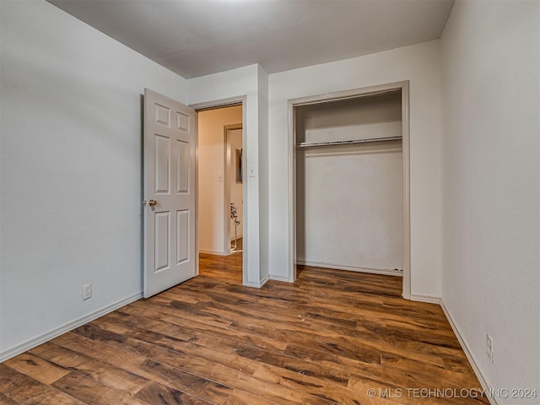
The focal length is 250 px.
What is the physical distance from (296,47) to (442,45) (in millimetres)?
1310

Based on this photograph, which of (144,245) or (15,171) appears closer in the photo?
(15,171)

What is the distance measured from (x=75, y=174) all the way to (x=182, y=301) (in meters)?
1.46

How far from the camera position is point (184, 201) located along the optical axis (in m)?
2.95

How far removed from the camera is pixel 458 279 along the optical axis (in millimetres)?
1794

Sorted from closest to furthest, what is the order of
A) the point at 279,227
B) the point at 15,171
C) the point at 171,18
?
1. the point at 15,171
2. the point at 171,18
3. the point at 279,227

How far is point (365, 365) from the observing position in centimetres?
150

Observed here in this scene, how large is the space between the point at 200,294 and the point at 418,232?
2.28 metres

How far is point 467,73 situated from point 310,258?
8.85 feet

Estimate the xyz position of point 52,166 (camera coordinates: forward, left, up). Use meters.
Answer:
(1.83, 1.60, 0.26)

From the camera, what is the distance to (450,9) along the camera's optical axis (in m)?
1.92

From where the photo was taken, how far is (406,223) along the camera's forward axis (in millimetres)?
2453

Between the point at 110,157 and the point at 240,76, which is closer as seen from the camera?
the point at 110,157

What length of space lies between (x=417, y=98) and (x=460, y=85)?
680mm

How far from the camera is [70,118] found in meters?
1.94

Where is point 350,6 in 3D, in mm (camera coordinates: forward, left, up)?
(1887, -614, 1494)

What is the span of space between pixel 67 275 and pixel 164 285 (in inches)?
36.7

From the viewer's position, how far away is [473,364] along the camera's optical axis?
4.76 feet

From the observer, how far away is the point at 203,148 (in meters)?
4.29

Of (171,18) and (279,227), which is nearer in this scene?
(171,18)

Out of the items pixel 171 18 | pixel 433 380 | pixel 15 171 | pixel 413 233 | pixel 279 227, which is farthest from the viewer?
pixel 279 227

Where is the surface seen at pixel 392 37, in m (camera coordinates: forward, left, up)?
(2.28, -1.13, 1.52)

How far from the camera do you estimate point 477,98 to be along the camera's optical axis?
1442 millimetres
